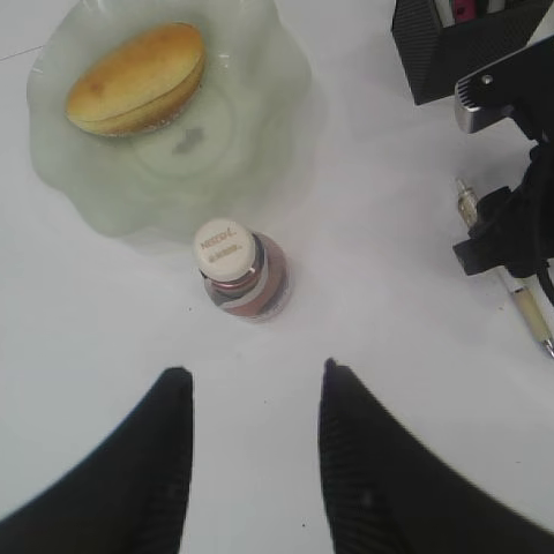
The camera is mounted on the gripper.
1. How far does the arm still need to advance before the fingertips are even with the plate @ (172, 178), in cm?
36.4
2. How far does the arm still need to advance before the fingertips are even with the black pen holder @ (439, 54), in cm?
30.8
3. What's the left-right and up-down distance between where the gripper is pointing and the black pen holder, in cm? Count right and up as positive.
(12.5, 6.2)
4. Is the plate rightward of where the gripper currently is? Reply YES or NO.
NO
